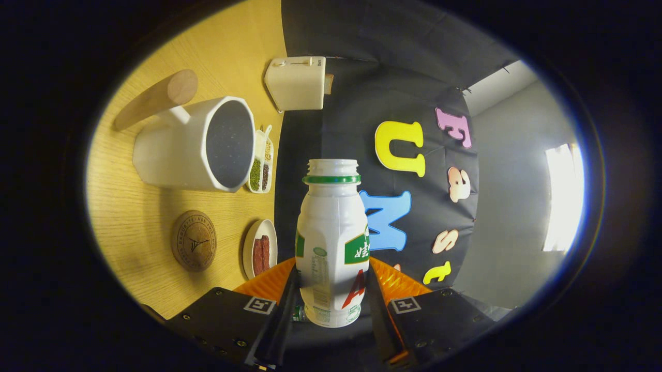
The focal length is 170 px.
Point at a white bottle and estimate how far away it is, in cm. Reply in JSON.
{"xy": [332, 243], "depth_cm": 9.6}
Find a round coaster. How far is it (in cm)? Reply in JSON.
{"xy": [194, 231], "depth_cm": 13.6}
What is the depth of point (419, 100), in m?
0.81
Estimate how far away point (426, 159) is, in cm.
79.0
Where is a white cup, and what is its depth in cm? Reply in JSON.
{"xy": [194, 148], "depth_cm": 5.4}
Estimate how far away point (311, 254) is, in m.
0.10
